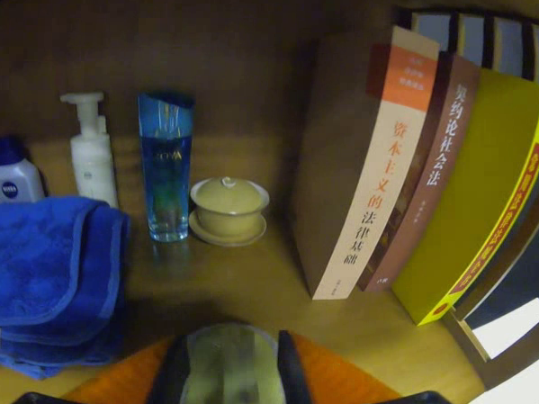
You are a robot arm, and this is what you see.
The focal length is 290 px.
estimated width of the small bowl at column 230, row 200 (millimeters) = 75
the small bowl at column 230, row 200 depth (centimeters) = 33
